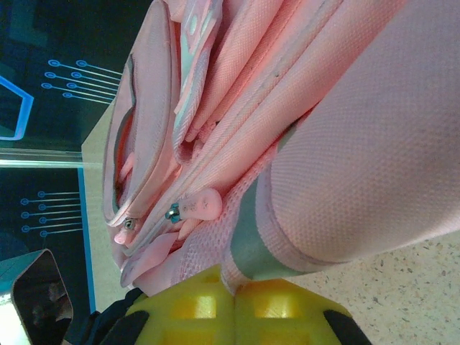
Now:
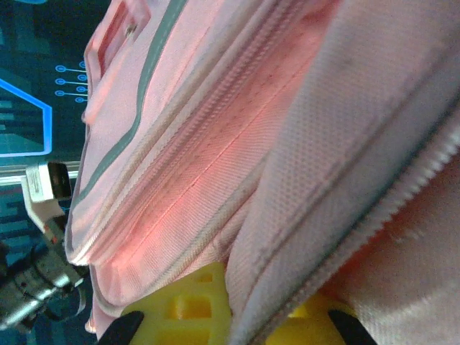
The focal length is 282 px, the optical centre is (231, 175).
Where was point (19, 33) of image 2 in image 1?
[14, 21]
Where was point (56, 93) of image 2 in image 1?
[42, 85]
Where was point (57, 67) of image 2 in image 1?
[50, 61]
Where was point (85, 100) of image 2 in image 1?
[73, 96]
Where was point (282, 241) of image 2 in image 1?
moved
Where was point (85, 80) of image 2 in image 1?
[79, 79]
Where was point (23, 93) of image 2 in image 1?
[3, 80]
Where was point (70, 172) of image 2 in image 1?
[39, 162]
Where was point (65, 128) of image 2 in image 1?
[44, 119]
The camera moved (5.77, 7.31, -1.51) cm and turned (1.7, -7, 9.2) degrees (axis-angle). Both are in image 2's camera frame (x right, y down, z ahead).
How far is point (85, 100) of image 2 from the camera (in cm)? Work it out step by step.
Same point in image 1: (73, 96)
Lens distortion: small
Corrected for the turn = (73, 96) rotated by (-1.7, 7, -9.2) degrees = (107, 131)
Parallax in y = 131 - 100 = 31 px
Pixels from centre = 131 - 175 = -44 px
Depth = (focal length * move down - pixels from centre * move ahead) / parallax = (282 * 7.31 - (-44) * (-1.51)) / 31 = (2061.42 - 66.44) / 31 = 1994.98 / 31 = 64.4 cm
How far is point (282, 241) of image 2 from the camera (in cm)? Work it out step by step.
Same point in image 1: it moved, so can't triangulate
Depth ~ 5.6 cm
